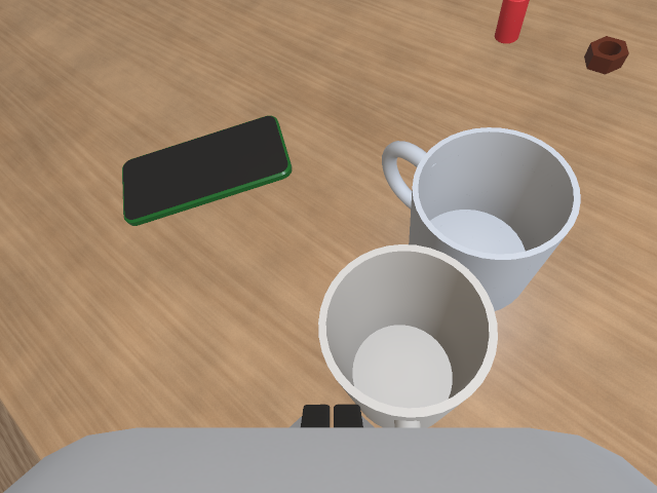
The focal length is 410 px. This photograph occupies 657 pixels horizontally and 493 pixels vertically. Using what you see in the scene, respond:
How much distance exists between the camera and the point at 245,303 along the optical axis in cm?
28.9

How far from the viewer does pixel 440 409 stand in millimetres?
138

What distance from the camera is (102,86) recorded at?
0.42 m

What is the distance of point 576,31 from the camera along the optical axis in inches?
14.19

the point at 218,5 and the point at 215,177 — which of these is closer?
the point at 215,177

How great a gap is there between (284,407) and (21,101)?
0.43 m

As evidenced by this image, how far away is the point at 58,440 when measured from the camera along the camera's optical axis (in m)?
0.26

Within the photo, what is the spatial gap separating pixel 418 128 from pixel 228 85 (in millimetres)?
191

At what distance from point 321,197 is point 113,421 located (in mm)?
211

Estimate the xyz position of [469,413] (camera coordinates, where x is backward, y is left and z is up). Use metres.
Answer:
(-0.236, -0.082, -0.097)

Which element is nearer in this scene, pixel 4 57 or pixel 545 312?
pixel 545 312

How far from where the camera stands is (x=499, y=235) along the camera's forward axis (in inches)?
10.99

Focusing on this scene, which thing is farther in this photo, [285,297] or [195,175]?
[195,175]

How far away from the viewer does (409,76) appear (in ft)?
1.20

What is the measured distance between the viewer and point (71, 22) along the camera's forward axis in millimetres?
489

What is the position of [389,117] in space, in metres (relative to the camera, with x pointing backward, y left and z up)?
(-0.347, -0.052, 0.110)

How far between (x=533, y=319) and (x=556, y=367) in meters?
0.03
